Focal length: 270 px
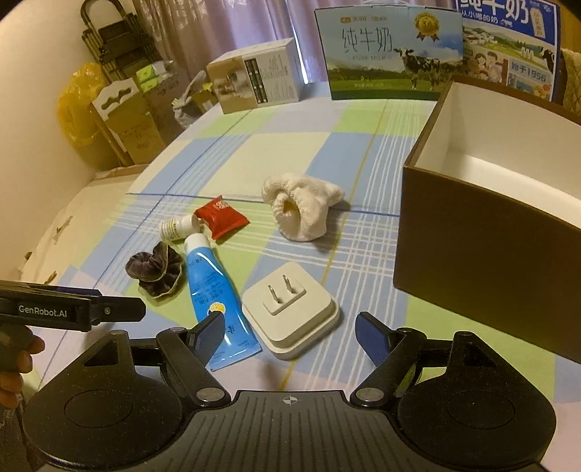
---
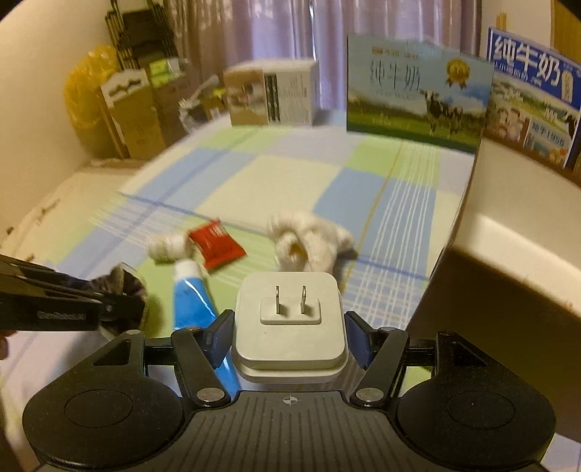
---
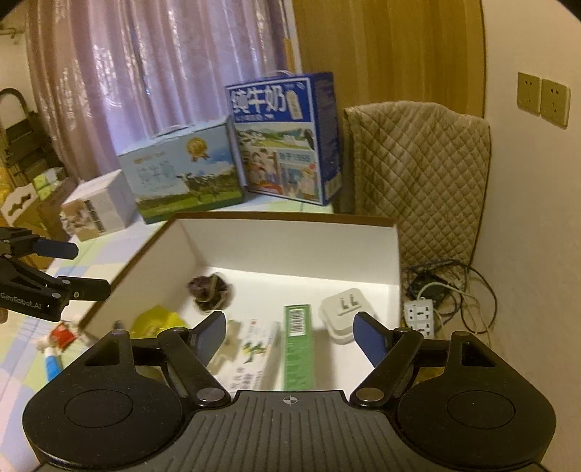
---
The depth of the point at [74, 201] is 57 cm.
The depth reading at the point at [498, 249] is 61 cm.
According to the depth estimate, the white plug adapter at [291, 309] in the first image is 19 cm from the camera.
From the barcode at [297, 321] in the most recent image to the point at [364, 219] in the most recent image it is 15 cm.
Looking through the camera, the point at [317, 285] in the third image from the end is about 20 cm away.
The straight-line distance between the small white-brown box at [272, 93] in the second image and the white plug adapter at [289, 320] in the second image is 50 cm.
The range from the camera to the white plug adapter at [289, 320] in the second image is 12 cm.
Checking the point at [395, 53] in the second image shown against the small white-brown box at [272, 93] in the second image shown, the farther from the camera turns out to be the small white-brown box at [272, 93] in the second image shown.
